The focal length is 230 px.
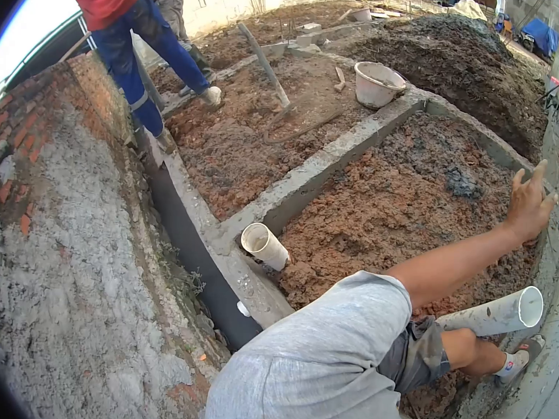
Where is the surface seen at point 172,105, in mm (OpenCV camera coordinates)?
(-923, -863, 1601)

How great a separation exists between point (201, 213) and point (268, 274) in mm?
379

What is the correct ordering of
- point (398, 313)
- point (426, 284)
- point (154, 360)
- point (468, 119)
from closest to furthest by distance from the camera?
point (398, 313), point (426, 284), point (154, 360), point (468, 119)

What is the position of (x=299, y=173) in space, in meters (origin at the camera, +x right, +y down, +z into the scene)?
(0.079, -0.143, 0.898)

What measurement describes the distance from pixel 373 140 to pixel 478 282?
798mm

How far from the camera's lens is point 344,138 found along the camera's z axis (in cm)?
94.9

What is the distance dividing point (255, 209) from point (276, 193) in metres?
0.105

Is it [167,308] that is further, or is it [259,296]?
[167,308]

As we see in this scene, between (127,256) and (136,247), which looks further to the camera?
(136,247)

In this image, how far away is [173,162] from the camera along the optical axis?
1.141m

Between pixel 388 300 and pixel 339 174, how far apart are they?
0.796 m

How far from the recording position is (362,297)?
0.770 feet

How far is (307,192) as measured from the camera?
3.034ft

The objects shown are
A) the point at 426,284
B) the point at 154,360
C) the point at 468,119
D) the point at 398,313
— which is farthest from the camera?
the point at 468,119

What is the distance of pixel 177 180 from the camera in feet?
3.428

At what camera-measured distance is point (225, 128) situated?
1115mm

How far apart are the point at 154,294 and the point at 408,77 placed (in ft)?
9.716

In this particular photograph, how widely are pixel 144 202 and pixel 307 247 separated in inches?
50.96

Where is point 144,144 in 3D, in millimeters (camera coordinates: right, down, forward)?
(-1733, -810, 2397)

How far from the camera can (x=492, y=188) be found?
2.270 ft

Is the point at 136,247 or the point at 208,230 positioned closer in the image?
the point at 208,230

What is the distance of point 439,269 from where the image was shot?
0.232 m

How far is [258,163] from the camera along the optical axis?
0.943 m
